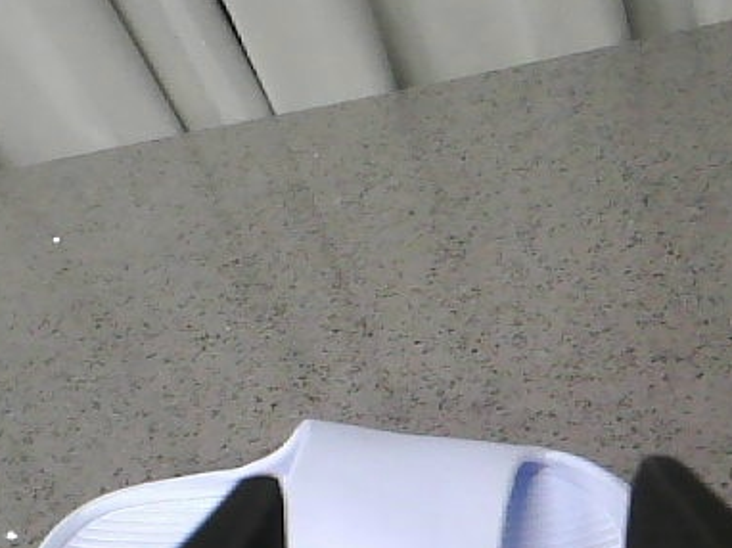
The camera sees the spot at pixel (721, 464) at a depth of 33.6 centimetres.
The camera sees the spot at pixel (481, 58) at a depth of 67.7 centimetres.
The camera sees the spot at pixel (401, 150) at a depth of 61.4 centimetres.
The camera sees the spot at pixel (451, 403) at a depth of 41.1 centimetres.
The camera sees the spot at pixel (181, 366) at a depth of 50.4 centimetres.
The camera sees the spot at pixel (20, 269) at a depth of 65.6 centimetres.
